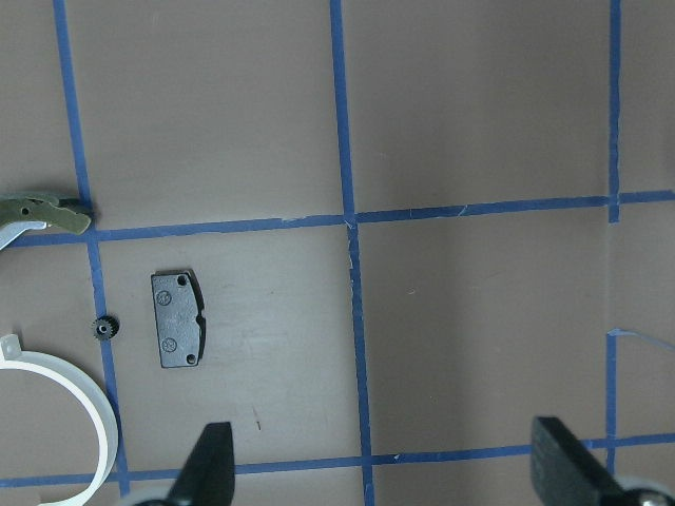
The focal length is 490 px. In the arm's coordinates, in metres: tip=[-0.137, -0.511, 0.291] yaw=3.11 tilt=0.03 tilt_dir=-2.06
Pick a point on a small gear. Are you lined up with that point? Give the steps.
Small gear: at (102, 328)
Going straight down, the gripper lands at: (352, 287)
Gap right in the picture: about -0.234 m
Gap up in the picture: about -0.032 m
Picture right, in the arm's axes = (cos(yaw), sin(yaw)) = (cos(3.11), sin(3.11)) = (-1.000, 0.032)
Picture up, in the arm's axes = (-sin(yaw), cos(yaw)) = (-0.032, -1.000)
Move = gap right * picture right + gap up * picture up = -0.234 * (-1.000, 0.032) + (-0.032) * (-0.032, -1.000) = (0.235, 0.025) m
New position = tip + move = (-0.137, -0.511) + (0.235, 0.025) = (0.098, -0.486) m
Length of the move = sqrt(0.235^2 + 0.025^2) = 0.236 m
Lined up (within 0.02 m)? 0.236 >= 0.02, so no
